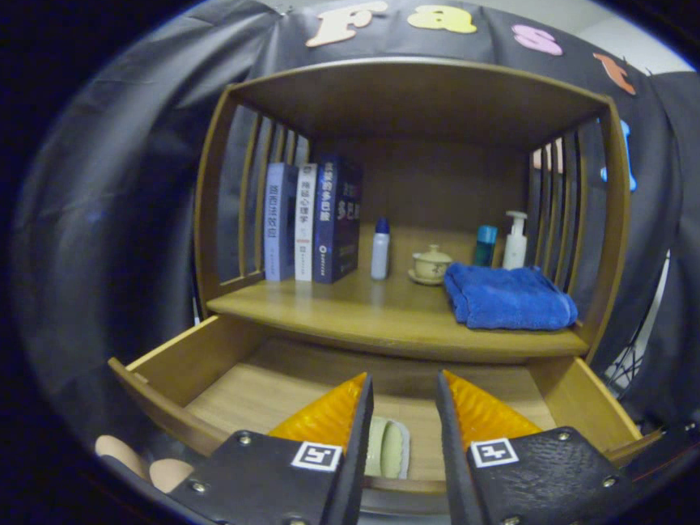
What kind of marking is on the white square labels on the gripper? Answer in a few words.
Black-and-white square marker patterns
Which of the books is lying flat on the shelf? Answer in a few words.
None; all three stand upright
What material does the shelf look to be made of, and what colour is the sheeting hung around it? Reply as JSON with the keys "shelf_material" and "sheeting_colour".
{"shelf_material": "wood", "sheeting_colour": "black"}
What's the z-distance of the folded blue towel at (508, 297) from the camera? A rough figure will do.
29cm
